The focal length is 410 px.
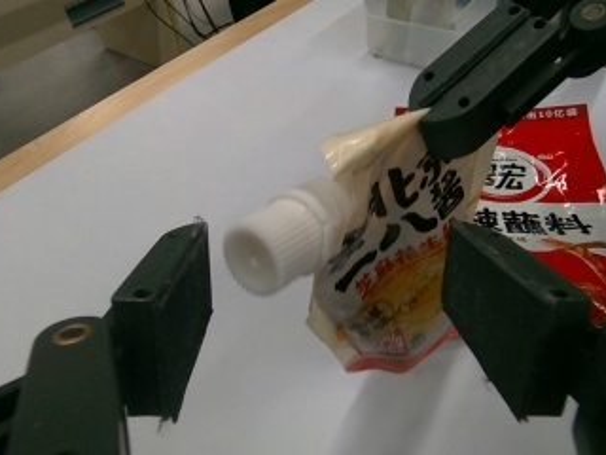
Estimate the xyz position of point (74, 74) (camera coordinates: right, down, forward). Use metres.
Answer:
(-1.018, -0.681, 1.780)

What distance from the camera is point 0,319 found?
27.9cm

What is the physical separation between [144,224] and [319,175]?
15.2cm

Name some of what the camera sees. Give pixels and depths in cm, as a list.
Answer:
- beige spouted pouch (394, 256): 15.3 cm

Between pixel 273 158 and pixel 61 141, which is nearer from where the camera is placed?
pixel 273 158

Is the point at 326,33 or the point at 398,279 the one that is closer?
the point at 398,279

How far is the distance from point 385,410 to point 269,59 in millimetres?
420

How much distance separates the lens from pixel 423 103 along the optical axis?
0.119m

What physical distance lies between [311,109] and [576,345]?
38.4cm

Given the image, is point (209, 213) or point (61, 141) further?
point (61, 141)

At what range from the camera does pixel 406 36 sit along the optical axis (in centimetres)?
44.8

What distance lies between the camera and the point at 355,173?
0.370 feet

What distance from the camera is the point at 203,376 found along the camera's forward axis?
24.6cm

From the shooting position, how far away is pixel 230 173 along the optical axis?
36.7cm

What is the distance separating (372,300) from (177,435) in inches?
5.68

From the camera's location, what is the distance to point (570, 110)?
1.160 feet

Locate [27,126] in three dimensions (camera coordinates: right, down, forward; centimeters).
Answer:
(-107.0, -39.4, 154.0)

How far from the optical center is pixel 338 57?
1.627 feet
